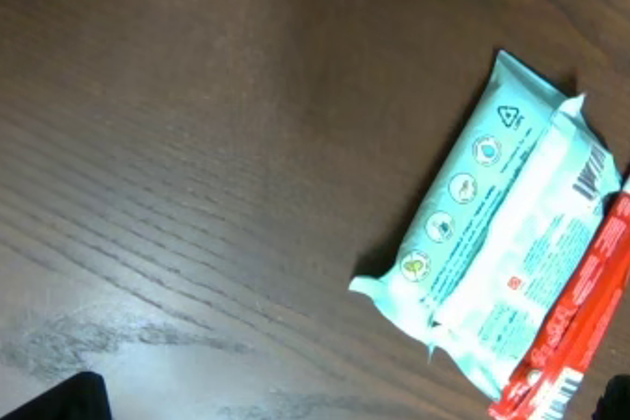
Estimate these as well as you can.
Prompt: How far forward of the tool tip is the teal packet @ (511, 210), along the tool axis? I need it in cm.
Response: 15.4

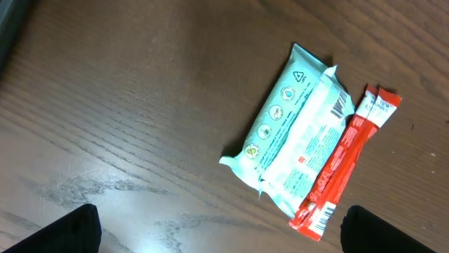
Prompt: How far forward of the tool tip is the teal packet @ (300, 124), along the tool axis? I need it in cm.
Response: 15.4

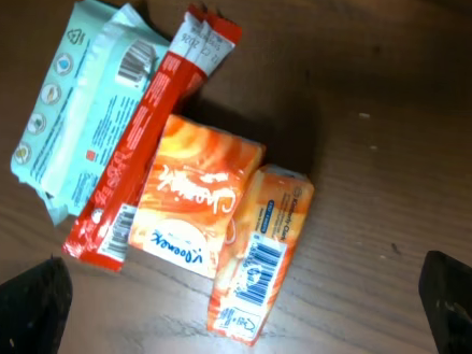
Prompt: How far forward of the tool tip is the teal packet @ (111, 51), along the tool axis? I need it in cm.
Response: 12.6

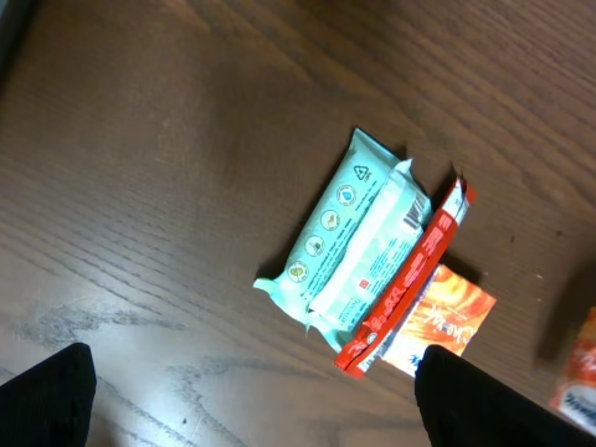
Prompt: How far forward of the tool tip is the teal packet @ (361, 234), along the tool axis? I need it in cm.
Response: 15.4

